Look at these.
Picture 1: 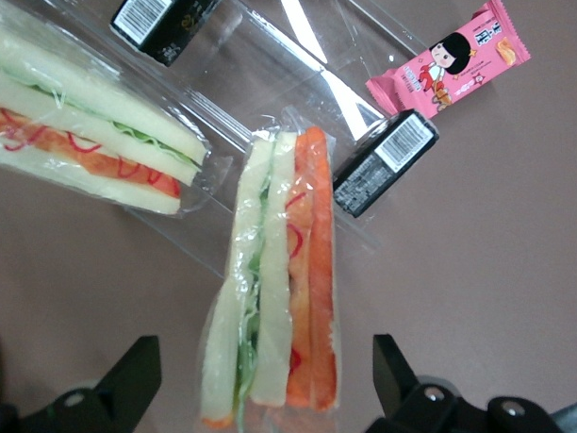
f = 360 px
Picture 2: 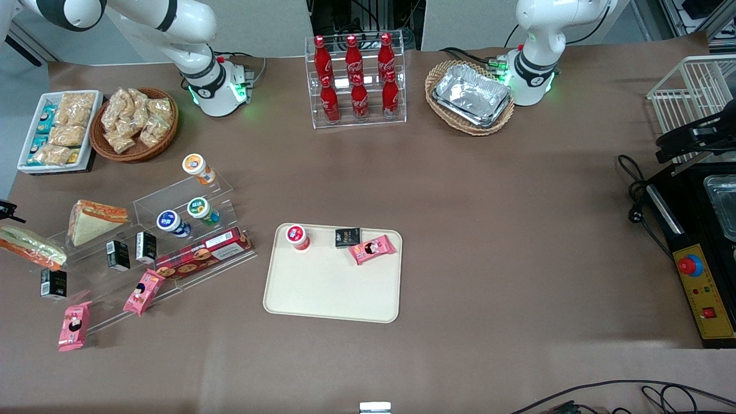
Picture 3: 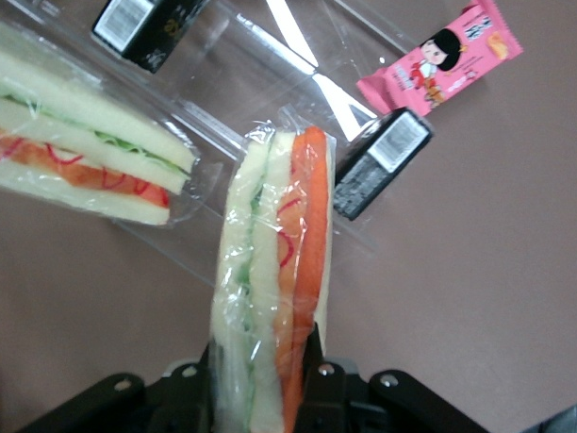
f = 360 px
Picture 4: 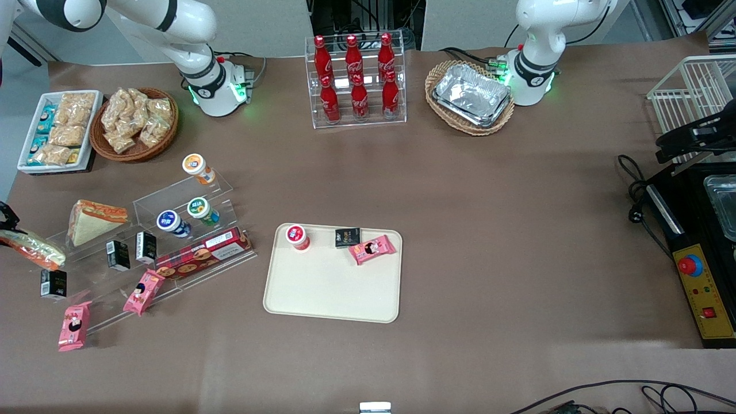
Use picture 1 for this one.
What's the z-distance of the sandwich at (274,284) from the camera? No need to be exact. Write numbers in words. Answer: Six inches.
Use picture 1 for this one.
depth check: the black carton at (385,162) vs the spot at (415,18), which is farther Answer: The spot at (415,18).
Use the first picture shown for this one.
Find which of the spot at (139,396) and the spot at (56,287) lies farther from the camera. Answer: The spot at (56,287).
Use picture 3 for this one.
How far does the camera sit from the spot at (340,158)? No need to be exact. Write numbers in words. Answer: Fourteen inches.
